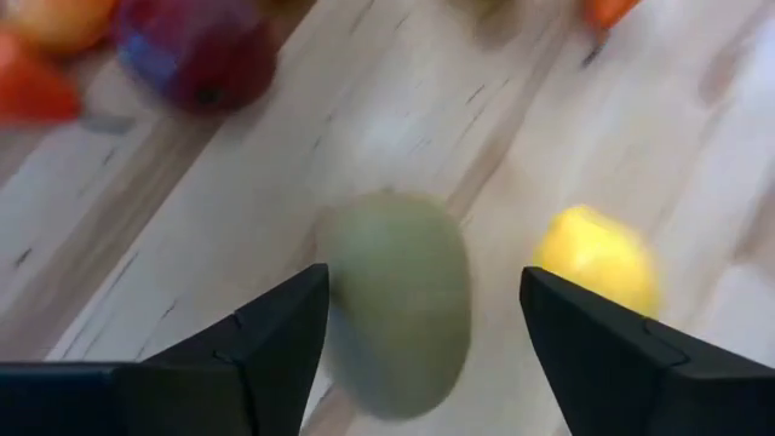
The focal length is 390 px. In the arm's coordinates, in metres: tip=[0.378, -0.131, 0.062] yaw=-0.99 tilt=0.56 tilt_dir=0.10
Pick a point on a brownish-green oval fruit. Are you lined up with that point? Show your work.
Brownish-green oval fruit: pixel (391, 237)
Spot straight below the gripper: (384, 286)
Error right in the image ≈ 0.003 m
Error up in the image ≈ 0.019 m
Image right, in the arm's axes = (cos(yaw), sin(yaw)) = (cos(-0.99), sin(-0.99)) = (0.549, -0.836)
Image up, in the arm's axes = (-sin(yaw), cos(yaw)) = (0.836, 0.549)
Move = error right × image right + error up × image up = 0.003 × (0.549, -0.836) + 0.019 × (0.836, 0.549) = (0.018, 0.008) m
Goal = tip + move = (0.378, -0.131) + (0.018, 0.008) = (0.396, -0.123) m
Length of the move = √(0.018² + 0.008²) = 0.01970 m
Lined up (within 0.02 m)? 0.01970 < 0.02, so yes
